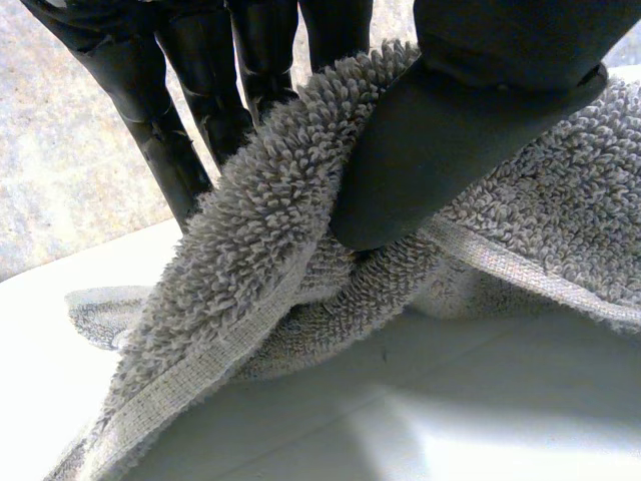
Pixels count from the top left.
Query: Report the depth value at the spot at pixel column 58, row 113. Report lengths in centimeters.
Result: 56.3
Query: Guess how far the spot at pixel column 104, row 226 is from the lens. Report lengths in centimeters.
Result: 62.7
Query: What's the distance to the spot at pixel column 115, row 149 from the camera position, in centimeters?
Result: 60.0
Query: Estimate the camera's range to the spot at pixel column 23, row 139. Report lengths in centimeters.
Result: 55.9
Query: How much distance separates the camera from the spot at pixel column 94, row 181, in centimeters?
Result: 60.4
Query: Give an estimate of the distance between the spot at pixel column 94, row 181 and the spot at pixel column 104, row 226. Report lengths in centimeters.
Result: 7.3
Query: How far from the camera would you say the spot at pixel column 90, row 213 is, in centimeters?
Result: 61.5
